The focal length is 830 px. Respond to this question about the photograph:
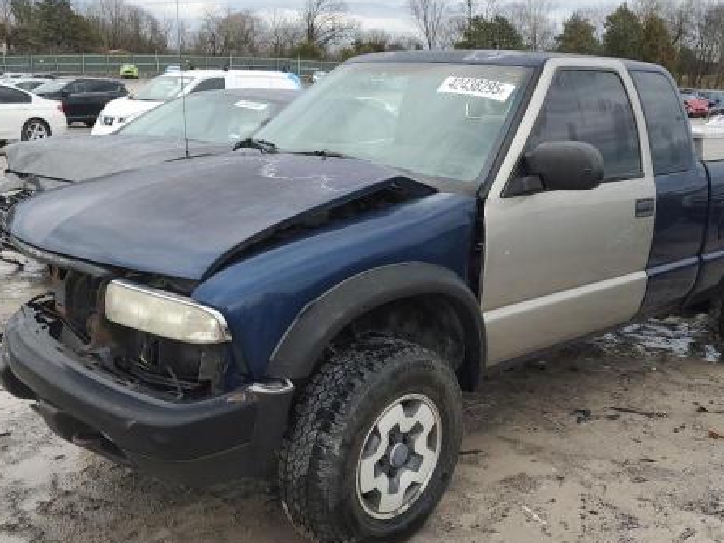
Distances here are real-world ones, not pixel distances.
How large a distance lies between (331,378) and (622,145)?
7.19 ft

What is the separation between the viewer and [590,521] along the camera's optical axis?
11.2 ft

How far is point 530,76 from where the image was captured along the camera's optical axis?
3832 millimetres

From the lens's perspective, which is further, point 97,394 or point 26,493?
point 26,493

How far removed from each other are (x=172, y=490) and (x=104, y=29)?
75105 millimetres

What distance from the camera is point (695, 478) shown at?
3788 mm

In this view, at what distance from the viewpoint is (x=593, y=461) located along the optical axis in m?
3.96

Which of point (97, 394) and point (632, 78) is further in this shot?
point (632, 78)

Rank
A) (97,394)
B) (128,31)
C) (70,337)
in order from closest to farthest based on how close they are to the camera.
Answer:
1. (97,394)
2. (70,337)
3. (128,31)

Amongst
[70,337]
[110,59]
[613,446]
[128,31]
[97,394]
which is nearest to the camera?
[97,394]

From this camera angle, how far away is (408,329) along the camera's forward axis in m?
3.42

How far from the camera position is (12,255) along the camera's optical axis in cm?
733

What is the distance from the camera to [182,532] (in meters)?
3.37

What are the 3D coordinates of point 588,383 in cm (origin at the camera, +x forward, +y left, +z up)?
(503, -140, -69)

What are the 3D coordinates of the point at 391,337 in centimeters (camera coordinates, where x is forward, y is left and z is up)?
(315, -11, -25)

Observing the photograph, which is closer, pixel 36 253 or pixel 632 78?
pixel 36 253

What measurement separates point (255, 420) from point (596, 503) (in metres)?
1.69

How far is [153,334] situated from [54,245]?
0.60m

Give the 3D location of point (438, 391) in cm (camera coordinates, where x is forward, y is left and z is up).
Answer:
(315, -29, -46)

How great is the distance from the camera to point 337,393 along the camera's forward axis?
9.42 ft

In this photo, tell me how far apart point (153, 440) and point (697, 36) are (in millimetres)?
84478

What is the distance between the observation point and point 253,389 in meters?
2.70

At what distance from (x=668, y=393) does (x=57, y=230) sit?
3.55m
